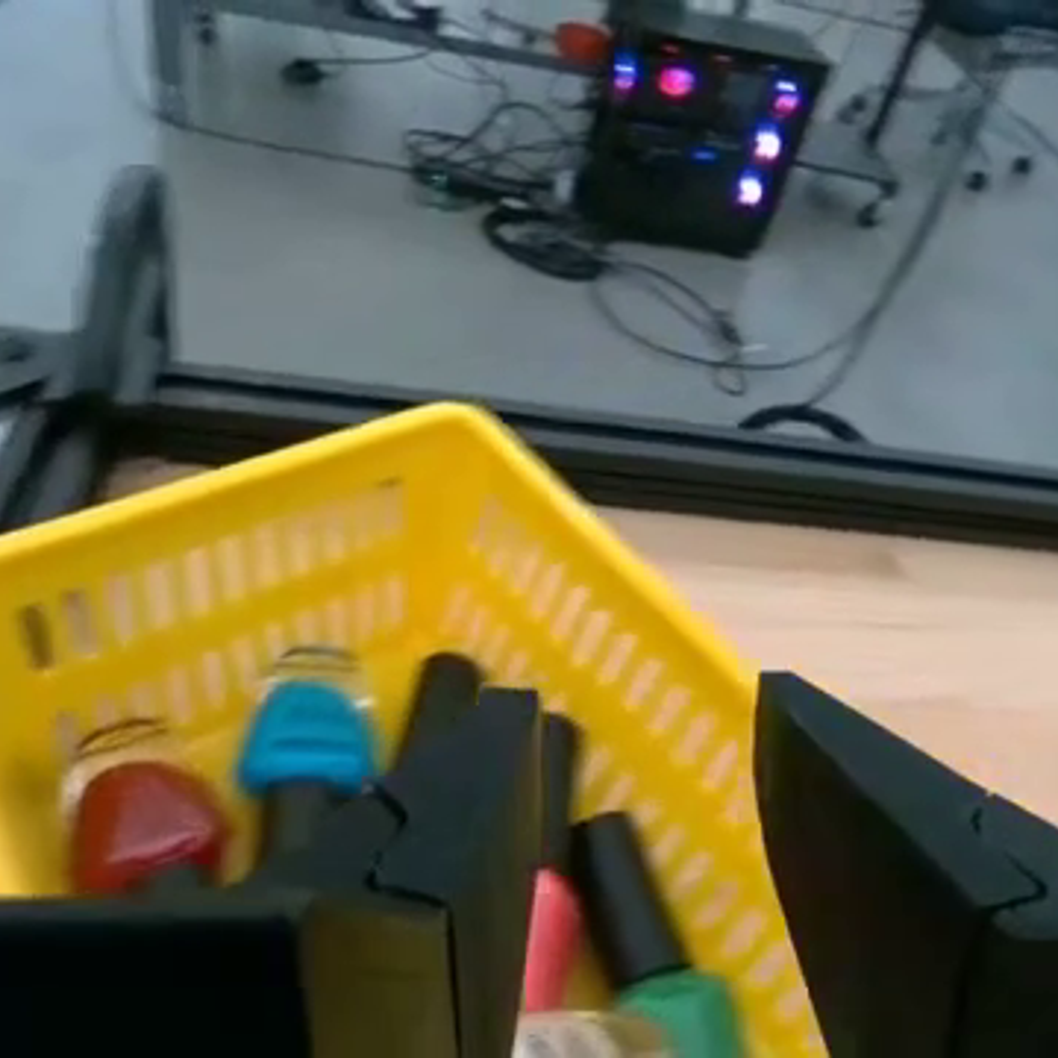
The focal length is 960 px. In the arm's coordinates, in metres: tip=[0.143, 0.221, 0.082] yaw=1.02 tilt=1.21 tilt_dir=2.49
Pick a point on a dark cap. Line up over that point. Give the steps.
Dark cap: pixel (565, 745)
Where the gripper would land: (505, 981)
Gap right in the picture: about 0.008 m
Gap up in the picture: about 0.042 m
Picture right, in the arm's axes = (cos(yaw), sin(yaw)) = (cos(1.02), sin(1.02)) = (0.523, 0.852)
Picture up, in the arm's axes = (-sin(yaw), cos(yaw)) = (-0.852, 0.523)
Move = gap right * picture right + gap up * picture up = 0.008 * (0.523, 0.852) + 0.042 * (-0.852, 0.523) = (-0.032, 0.029) m
New position = tip + move = (0.143, 0.221) + (-0.032, 0.029) = (0.111, 0.250) m
Distance to move = sqrt((-0.032)^2 + 0.029^2) = 0.043 m
Already lined up (within 0.02 m)? 0.043 >= 0.02, so no
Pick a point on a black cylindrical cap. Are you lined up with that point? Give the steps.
Black cylindrical cap: pixel (624, 912)
Where the gripper would land: (505, 981)
Gap right in the picture: about 0.020 m
Gap up in the picture: about 0.013 m
Picture right, in the arm's axes = (cos(yaw), sin(yaw)) = (cos(1.02), sin(1.02)) = (0.523, 0.852)
Picture up, in the arm's axes = (-sin(yaw), cos(yaw)) = (-0.852, 0.523)
Move = gap right * picture right + gap up * picture up = 0.020 * (0.523, 0.852) + 0.013 * (-0.852, 0.523) = (-0.001, 0.024) m
New position = tip + move = (0.143, 0.221) + (-0.001, 0.024) = (0.142, 0.245) m
Distance to move = sqrt((-0.001)^2 + 0.024^2) = 0.024 m
Lined up (within 0.02 m)? 0.024 >= 0.02, so no
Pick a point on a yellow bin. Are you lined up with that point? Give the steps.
Yellow bin: pixel (395, 542)
Where the gripper would land: (505, 981)
Gap right in the picture: about -0.031 m
Gap up in the picture: about 0.082 m
Picture right, in the arm's axes = (cos(yaw), sin(yaw)) = (cos(1.02), sin(1.02)) = (0.523, 0.852)
Picture up, in the arm's axes = (-sin(yaw), cos(yaw)) = (-0.852, 0.523)
Move = gap right * picture right + gap up * picture up = -0.031 * (0.523, 0.852) + 0.082 * (-0.852, 0.523) = (-0.086, 0.016) m
New position = tip + move = (0.143, 0.221) + (-0.086, 0.016) = (0.057, 0.237) m
Distance to move = sqrt((-0.086)^2 + 0.016^2) = 0.087 m
Lined up (within 0.02 m)? 0.087 >= 0.02, so no
